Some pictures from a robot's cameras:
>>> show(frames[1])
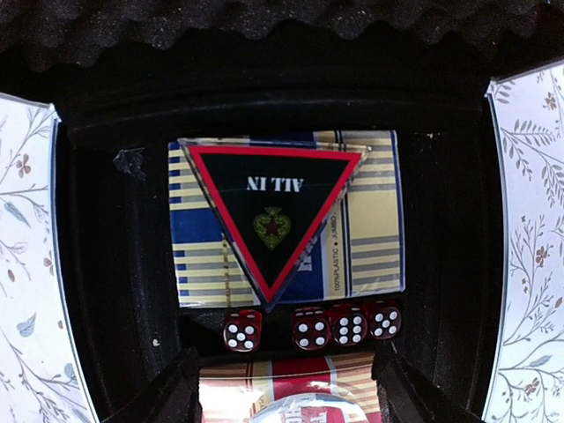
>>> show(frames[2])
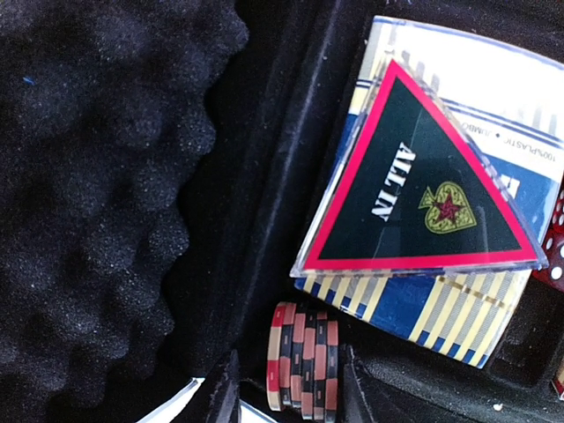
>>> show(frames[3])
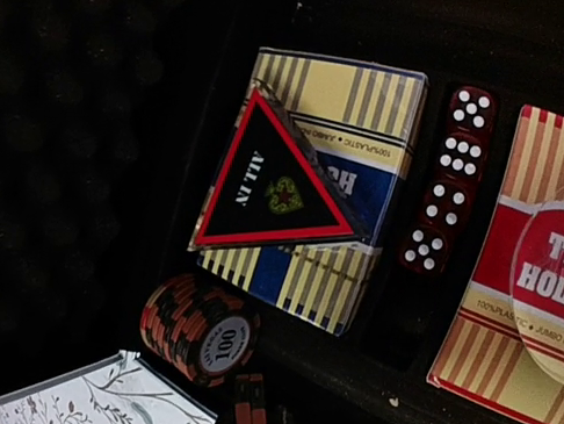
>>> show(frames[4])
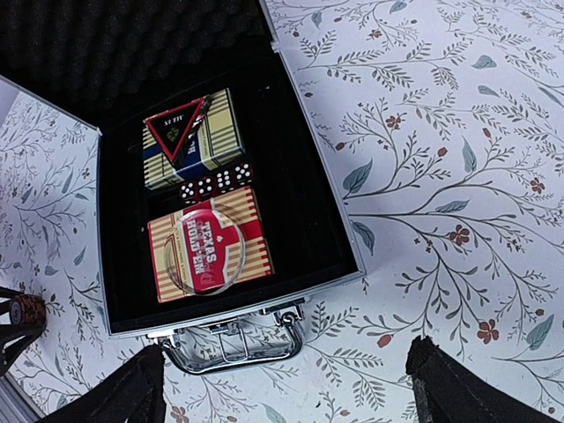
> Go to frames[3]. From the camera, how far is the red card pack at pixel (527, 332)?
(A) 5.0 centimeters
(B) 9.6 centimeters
B
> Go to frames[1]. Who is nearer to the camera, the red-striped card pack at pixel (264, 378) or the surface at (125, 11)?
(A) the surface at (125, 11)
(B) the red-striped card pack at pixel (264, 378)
A
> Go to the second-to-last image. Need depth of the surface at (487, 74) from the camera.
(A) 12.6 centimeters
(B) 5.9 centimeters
A
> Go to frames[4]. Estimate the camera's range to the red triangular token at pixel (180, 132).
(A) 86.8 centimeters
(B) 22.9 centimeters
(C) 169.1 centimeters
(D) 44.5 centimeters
B
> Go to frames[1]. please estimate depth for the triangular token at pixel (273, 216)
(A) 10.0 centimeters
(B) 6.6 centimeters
A
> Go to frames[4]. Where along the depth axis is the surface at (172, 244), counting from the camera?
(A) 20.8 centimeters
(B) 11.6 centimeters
A
